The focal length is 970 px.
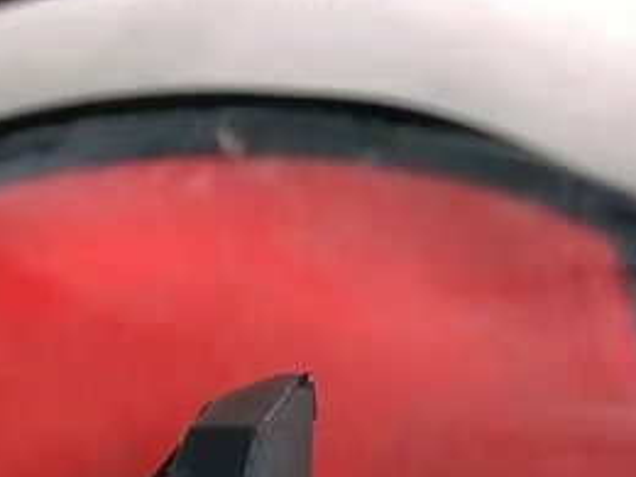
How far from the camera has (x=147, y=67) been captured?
240 millimetres

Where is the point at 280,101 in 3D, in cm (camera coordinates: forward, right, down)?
(21.8, -0.8, -3.0)

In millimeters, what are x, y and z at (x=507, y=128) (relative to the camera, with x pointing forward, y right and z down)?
(245, 49, -28)

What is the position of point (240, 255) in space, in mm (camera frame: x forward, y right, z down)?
(186, -14, 3)

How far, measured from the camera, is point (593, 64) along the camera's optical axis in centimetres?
27.5

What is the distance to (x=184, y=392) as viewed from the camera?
163 millimetres

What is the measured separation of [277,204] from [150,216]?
2.5 cm

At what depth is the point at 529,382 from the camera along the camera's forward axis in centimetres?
17.2

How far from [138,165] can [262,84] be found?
53mm

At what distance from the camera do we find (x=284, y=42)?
0.845 feet

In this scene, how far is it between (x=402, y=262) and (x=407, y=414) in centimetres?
3.7

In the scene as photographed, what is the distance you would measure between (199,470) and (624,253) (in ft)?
0.468

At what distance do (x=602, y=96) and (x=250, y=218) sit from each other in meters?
0.121

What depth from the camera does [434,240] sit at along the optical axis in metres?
0.196

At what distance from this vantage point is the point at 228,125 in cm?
21.1

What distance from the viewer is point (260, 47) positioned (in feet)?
0.833

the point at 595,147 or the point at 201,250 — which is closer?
the point at 201,250

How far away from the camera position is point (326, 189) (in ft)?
0.663

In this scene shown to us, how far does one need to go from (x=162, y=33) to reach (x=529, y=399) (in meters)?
0.139
